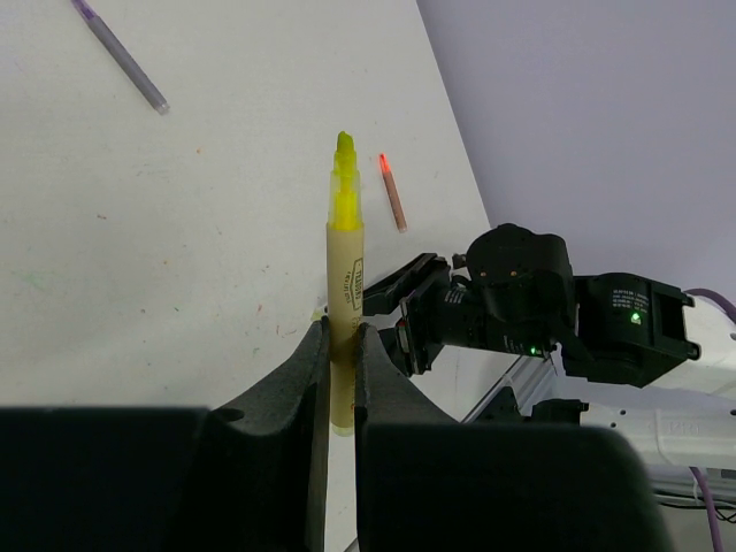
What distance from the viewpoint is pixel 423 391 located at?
0.568 metres

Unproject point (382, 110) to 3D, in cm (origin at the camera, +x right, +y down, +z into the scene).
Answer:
(2.2, -23.2, 62.0)

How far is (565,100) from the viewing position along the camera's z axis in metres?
0.713

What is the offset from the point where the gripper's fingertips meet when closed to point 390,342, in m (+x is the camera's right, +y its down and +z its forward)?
(0.030, 0.045, 0.300)

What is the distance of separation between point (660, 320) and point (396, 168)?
0.381 meters

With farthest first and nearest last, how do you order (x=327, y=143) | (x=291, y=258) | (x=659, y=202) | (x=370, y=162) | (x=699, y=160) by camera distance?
(x=659, y=202), (x=699, y=160), (x=370, y=162), (x=327, y=143), (x=291, y=258)

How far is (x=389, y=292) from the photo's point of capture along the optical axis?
0.408 meters

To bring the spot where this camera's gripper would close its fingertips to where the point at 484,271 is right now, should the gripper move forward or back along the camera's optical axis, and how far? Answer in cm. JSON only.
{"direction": "forward", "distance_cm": 18.2}

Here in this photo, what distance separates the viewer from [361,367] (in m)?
0.106

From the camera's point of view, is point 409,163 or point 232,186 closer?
point 232,186

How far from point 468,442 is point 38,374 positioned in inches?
13.25

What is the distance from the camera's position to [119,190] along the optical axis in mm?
344

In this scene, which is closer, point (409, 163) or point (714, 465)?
point (714, 465)

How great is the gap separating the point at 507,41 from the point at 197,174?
599 mm

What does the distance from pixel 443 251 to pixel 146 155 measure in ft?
1.383

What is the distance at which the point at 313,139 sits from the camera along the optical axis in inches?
20.07

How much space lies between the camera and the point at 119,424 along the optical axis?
3.5 cm

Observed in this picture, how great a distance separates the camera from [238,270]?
407 millimetres

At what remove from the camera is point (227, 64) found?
0.441 metres

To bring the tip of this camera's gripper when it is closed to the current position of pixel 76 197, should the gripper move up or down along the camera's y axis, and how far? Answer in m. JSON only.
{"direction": "up", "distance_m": 0.077}

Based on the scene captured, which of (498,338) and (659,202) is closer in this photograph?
(498,338)

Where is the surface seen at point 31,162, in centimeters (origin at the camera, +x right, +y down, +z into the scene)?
(-23.0, -8.0, 30.5)

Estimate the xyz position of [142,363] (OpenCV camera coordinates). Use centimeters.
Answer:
(-16.7, 6.3, 33.2)

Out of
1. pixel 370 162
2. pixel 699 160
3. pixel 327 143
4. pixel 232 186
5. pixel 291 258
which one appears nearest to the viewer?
pixel 232 186

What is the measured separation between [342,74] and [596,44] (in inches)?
15.64

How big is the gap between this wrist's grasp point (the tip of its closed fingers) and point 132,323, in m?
0.249

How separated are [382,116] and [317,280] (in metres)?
0.275
